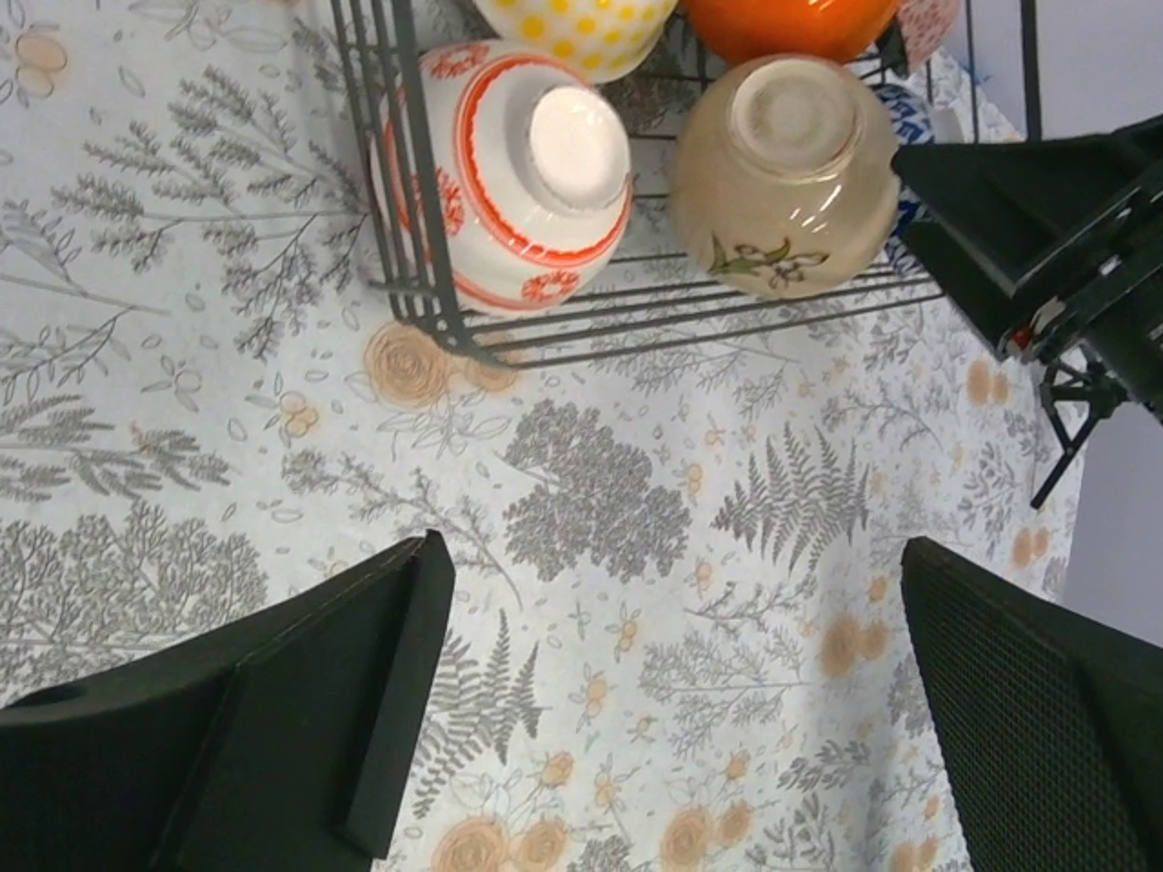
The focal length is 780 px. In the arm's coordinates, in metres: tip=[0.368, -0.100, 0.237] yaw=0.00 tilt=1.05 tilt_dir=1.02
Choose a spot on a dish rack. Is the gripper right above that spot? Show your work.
Dish rack: pixel (680, 309)
Spot straight below the gripper: (304, 471)
Offset right in the image ≈ 0.201 m
Offset up in the image ≈ 0.083 m
Image right, in the arm's axes = (cos(yaw), sin(yaw)) = (cos(0.00), sin(0.00)) = (1.000, 0.000)
Image up, in the arm's axes = (-sin(yaw), cos(yaw)) = (0.000, 1.000)
Move = offset right · image right + offset up · image up = 0.201 · (1.000, 0.000) + 0.083 · (0.000, 1.000) = (0.201, 0.083) m
New position = tip + move = (0.368, -0.100) + (0.201, 0.083) = (0.569, -0.017) m
Distance to move = √(0.201² + 0.083²) = 0.217 m
Lined up (within 0.02 m)? 0.217 ≥ 0.02, so no
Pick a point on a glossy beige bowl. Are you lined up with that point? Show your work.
Glossy beige bowl: pixel (787, 186)
Spot straight below the gripper: (304, 471)
Offset right in the image ≈ 0.162 m
Offset up in the image ≈ 0.122 m
Image right, in the arm's axes = (cos(yaw), sin(yaw)) = (cos(0.00), sin(0.00)) = (1.000, 0.000)
Image up, in the arm's axes = (-sin(yaw), cos(yaw)) = (0.000, 1.000)
Move = offset right · image right + offset up · image up = 0.162 · (1.000, 0.000) + 0.122 · (0.000, 1.000) = (0.162, 0.122) m
New position = tip + move = (0.368, -0.100) + (0.162, 0.122) = (0.530, 0.022) m
Distance to move = √(0.162² + 0.122²) = 0.203 m
Lined up (within 0.02 m)? 0.203 ≥ 0.02, so no
